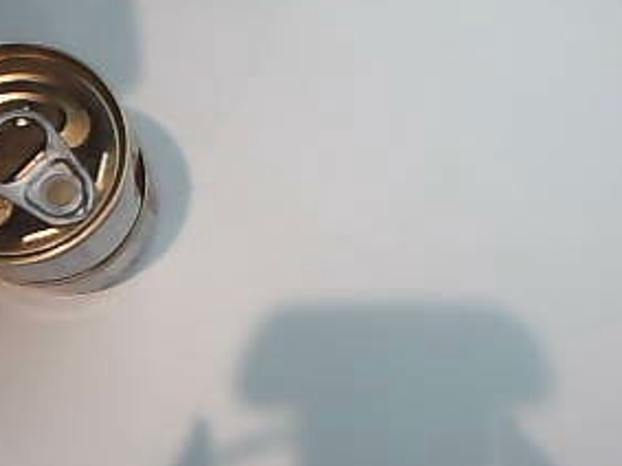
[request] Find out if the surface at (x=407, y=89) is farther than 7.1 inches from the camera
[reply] yep
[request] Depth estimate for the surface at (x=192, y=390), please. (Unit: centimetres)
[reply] approx. 30.2 centimetres
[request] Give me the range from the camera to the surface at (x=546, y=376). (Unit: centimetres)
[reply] approx. 30.8 centimetres
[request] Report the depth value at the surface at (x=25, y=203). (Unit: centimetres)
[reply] approx. 23.6 centimetres
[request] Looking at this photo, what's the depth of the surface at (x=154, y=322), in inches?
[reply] approx. 12.0 inches
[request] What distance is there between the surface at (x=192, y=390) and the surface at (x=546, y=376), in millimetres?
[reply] approx. 107 millimetres
